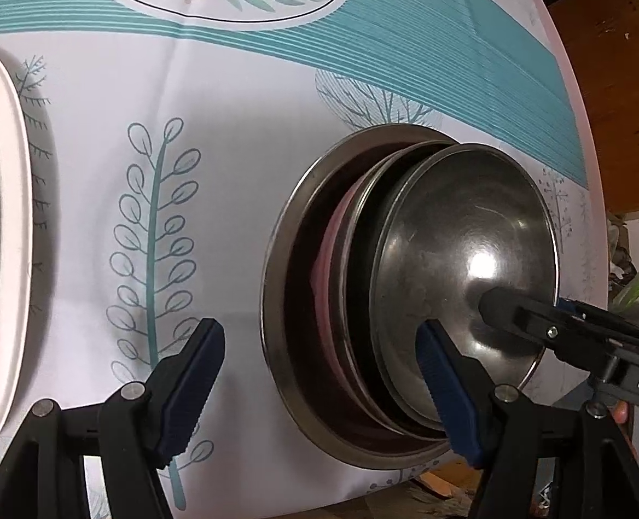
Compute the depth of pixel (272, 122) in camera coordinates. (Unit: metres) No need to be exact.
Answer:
around 0.16 metres
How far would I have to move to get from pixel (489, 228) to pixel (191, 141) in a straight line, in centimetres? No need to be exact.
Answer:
around 15 centimetres
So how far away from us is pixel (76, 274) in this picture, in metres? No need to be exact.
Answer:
around 0.12 metres
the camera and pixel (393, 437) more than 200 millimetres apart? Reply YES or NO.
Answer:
NO
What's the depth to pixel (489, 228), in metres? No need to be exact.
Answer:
around 0.14 metres
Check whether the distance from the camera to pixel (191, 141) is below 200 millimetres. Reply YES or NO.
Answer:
YES
